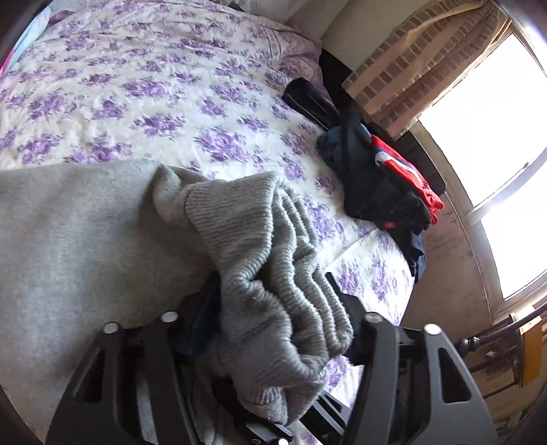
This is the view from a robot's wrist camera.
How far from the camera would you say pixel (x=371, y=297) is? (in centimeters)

The range from the camera to pixel (x=371, y=297) is 26.6 centimeters.

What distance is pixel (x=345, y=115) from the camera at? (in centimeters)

The distance from the camera to pixel (x=345, y=115) is 37.3 centimeters.

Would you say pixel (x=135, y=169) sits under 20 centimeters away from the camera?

Yep.

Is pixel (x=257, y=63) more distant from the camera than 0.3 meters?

Yep.

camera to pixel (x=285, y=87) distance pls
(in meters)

Pixel (x=285, y=87) lies at roughly 0.512 meters from the camera.

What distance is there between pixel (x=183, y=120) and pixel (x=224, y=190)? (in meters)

Measured in 3D, the distance from pixel (x=183, y=120) to pixel (x=224, y=190) is 0.194 meters.

